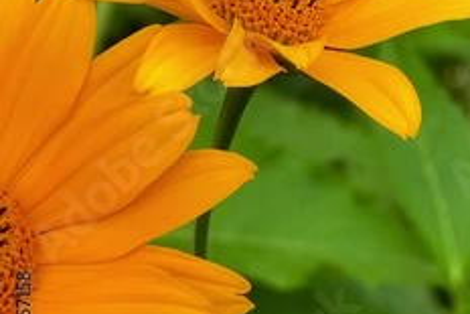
(1) how far away is the yellow petal at (152, 209) from the camera in this shot
No need to be exact.
Solution: approximately 12 in
(2) Give me the range from the camera to pixel (266, 199). No need to be exact.
Solution: approximately 16 in
(3) How much distance separates the camera from pixel (392, 19)? No need to be exact.
Solution: approximately 12 in
(4) depth of pixel (112, 270)
No need to be exact.
Solution: approximately 12 in
(5) distance from camera to pixel (51, 219)? No need to be exact.
Solution: approximately 12 in
